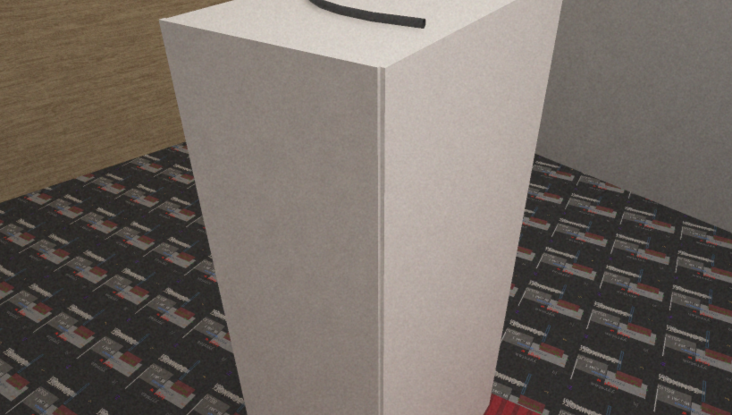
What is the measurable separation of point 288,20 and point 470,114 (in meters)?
0.166

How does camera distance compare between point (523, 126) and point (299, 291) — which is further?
point (523, 126)

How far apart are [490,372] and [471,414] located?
0.072 m

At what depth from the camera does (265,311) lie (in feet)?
1.756

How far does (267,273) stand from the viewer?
0.498m

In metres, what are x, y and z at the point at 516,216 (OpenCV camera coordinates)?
(0.193, 0.012, 0.686)

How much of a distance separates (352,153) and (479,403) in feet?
2.125

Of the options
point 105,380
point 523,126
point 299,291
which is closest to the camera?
point 299,291

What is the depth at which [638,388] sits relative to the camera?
5.501 ft

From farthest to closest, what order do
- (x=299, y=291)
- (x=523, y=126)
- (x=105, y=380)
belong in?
(x=105, y=380), (x=523, y=126), (x=299, y=291)

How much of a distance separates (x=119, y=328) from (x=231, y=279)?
161.2 centimetres

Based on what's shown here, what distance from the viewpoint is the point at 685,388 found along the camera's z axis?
1674 millimetres

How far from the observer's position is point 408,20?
1.264 feet

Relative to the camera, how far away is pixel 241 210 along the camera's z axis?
0.473 meters

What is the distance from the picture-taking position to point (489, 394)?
91.4cm

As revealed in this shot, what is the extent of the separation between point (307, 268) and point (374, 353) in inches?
3.65

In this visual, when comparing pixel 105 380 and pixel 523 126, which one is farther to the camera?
pixel 105 380

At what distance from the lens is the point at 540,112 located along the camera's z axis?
627 millimetres

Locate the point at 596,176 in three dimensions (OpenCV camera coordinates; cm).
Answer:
(118.6, -15.9, 274.5)

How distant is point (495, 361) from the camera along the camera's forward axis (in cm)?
86.9

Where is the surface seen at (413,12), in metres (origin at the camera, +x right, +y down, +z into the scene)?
(0.037, -0.154, 0.423)

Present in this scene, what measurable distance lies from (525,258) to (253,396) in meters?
1.761
